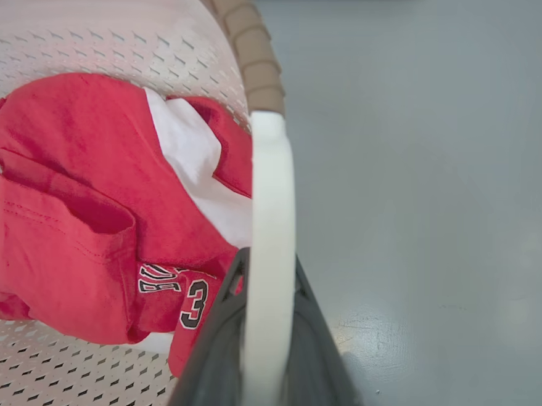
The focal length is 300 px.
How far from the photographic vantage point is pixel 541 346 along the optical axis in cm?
36.3

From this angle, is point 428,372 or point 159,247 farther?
point 428,372

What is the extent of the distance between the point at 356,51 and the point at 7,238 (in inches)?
17.22

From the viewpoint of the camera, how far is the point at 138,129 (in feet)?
0.476

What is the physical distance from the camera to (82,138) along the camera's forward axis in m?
0.152

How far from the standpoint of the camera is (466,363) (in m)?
0.377

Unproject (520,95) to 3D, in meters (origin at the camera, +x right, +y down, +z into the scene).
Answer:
(0.319, -0.138, 0.385)

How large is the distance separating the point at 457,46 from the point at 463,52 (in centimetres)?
1.1

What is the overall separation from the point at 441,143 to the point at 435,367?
288mm

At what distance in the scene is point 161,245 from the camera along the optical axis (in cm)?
15.3

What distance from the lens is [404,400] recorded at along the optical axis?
15.02 inches

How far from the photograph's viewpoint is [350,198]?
41.7 centimetres

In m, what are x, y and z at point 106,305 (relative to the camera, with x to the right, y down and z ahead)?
(-0.081, 0.050, 0.142)

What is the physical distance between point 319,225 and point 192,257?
0.290 meters

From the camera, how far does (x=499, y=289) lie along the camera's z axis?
37.8 cm

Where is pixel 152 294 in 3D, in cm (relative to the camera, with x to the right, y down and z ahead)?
(-6.1, 4.8, 15.2)

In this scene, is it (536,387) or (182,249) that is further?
(536,387)

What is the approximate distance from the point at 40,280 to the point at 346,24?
457 mm

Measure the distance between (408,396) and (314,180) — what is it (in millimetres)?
303

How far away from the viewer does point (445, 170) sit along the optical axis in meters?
0.400
